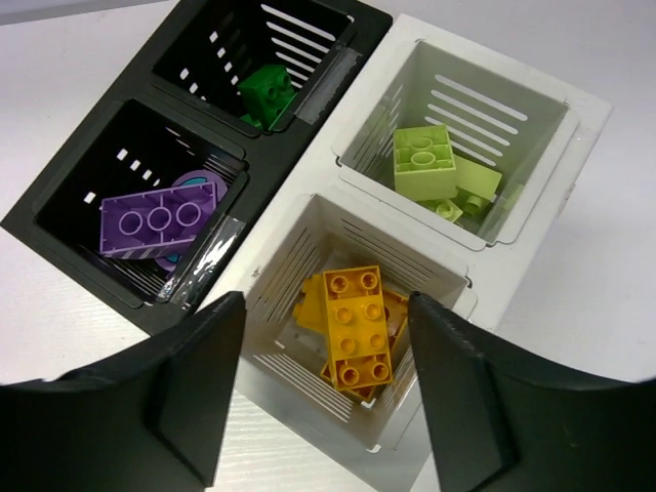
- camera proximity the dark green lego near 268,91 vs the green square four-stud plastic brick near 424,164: The green square four-stud plastic brick
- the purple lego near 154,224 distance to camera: 21.2 centimetres
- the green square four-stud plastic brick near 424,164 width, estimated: 3.1 centimetres
